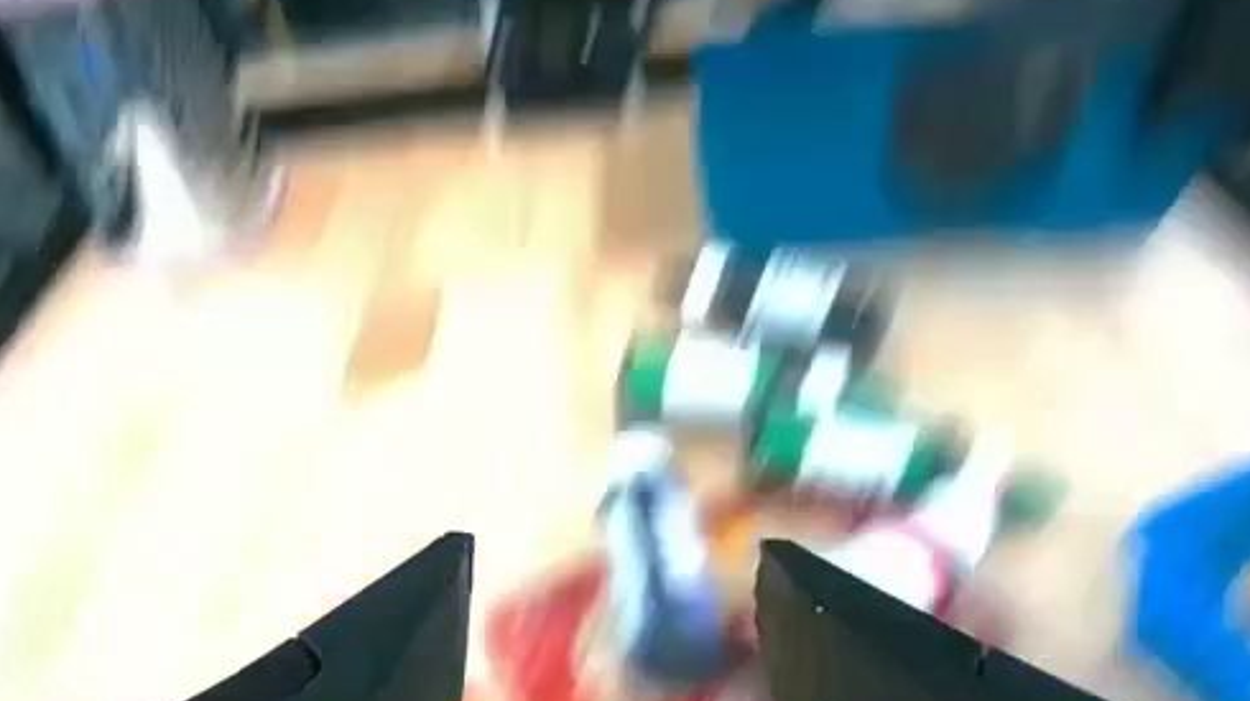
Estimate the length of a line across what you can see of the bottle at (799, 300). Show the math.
True size ≈ 11.6 cm
Endpoints: (666, 273), (886, 318)
Apparent size = √((886 - 666)² + (318 - 273)²) = 225 px
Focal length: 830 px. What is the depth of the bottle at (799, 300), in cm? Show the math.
Depth = focal length × true size / apparent size = 830 × 11.6 / 225 = 42.8 cm
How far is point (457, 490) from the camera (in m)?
0.39
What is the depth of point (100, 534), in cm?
39.9
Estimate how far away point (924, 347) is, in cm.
40.8
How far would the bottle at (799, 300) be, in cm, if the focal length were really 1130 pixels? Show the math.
Depth = focal length × true size / apparent size = 1130 × 11.6 / 225 = 58.3 cm
